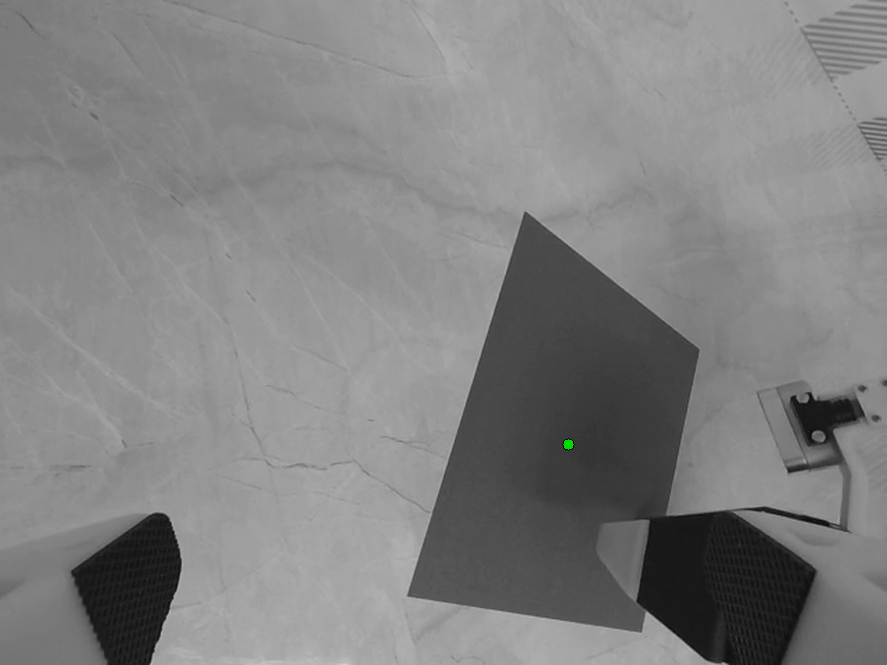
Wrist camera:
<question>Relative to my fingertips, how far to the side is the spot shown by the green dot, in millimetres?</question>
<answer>Right by 72 mm.</answer>
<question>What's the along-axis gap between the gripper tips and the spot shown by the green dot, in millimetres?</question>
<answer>171 mm.</answer>
